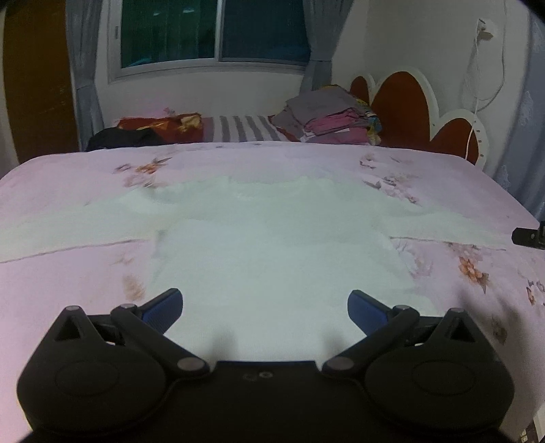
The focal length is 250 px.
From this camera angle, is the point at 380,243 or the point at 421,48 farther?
the point at 421,48

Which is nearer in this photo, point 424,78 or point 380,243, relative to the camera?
point 380,243

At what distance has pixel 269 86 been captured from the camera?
1.747 m

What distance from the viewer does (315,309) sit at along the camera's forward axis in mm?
264

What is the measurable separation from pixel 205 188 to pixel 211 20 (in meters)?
1.781

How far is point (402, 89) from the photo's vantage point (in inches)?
47.88

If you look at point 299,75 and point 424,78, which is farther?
point 299,75

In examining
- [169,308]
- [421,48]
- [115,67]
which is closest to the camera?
[169,308]

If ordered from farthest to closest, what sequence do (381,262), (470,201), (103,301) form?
1. (470,201)
2. (381,262)
3. (103,301)

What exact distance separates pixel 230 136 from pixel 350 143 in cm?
71.9

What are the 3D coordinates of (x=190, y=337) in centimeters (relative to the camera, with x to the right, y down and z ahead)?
(-7.7, 10.4, 22.4)

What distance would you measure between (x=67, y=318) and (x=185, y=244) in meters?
0.260

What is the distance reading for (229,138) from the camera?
4.635 ft

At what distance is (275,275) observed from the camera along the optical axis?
29.9 cm

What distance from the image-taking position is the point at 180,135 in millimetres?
1166

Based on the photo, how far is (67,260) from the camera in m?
0.272

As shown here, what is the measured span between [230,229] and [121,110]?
72.64 inches

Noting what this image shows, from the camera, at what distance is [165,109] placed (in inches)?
65.31

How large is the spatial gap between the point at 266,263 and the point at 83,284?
240 mm

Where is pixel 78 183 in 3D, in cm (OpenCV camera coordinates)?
(-40.5, -10.1, 41.6)

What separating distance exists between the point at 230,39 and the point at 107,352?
2071mm

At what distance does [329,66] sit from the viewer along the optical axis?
1653 mm

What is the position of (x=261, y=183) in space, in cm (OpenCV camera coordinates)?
(-1.5, -9.3, 48.4)
